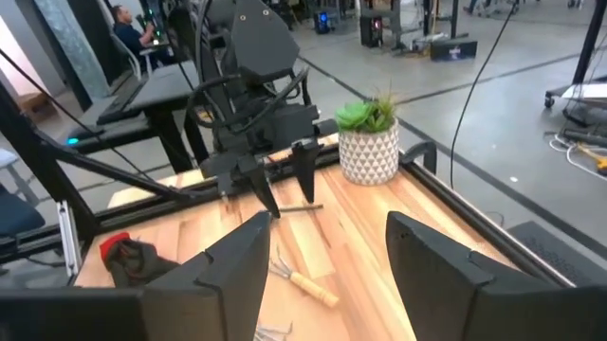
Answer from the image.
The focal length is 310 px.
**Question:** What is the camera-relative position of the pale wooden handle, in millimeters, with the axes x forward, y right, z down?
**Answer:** (460, 27, 181)

